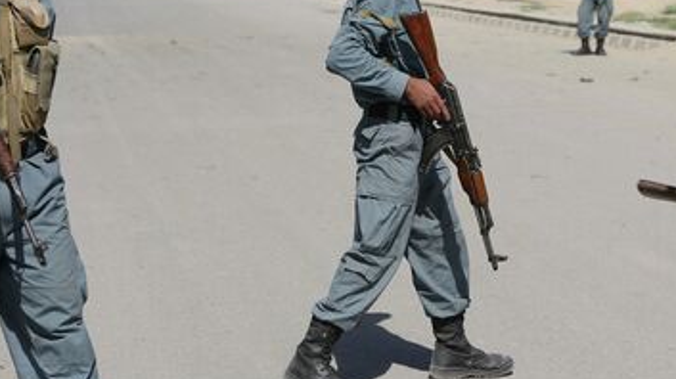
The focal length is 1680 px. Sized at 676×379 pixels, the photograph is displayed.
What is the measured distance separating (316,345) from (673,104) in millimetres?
9711

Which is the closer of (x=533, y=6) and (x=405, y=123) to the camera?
(x=405, y=123)

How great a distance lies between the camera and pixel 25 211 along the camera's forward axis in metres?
4.36

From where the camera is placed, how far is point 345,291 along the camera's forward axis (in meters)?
5.56

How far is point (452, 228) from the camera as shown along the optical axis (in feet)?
18.8

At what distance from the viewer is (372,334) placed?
6.65m

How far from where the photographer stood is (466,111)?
14.3m

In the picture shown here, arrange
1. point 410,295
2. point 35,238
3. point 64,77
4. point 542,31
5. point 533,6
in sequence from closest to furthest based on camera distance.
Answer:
point 35,238 < point 410,295 < point 64,77 < point 542,31 < point 533,6

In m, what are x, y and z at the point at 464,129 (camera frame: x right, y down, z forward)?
(0.43, -0.20, 5.65)

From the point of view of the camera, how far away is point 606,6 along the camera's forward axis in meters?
20.4

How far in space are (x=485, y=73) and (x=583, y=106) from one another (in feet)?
11.9

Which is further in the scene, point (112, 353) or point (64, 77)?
point (64, 77)

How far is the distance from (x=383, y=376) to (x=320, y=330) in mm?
498

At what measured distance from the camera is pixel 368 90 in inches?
216

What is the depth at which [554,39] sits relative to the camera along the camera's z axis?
2449cm

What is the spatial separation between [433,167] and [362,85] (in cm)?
40

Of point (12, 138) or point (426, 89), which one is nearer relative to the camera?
point (12, 138)

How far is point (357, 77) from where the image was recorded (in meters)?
5.48

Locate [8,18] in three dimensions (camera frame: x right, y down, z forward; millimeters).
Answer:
(-864, -451, 4451)

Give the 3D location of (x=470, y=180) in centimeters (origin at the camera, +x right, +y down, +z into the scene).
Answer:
(46, -3, 587)

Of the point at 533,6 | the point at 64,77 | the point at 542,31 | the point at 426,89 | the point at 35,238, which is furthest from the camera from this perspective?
the point at 533,6

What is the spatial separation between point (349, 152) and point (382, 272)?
6196 mm

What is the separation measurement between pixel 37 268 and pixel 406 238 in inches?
58.8
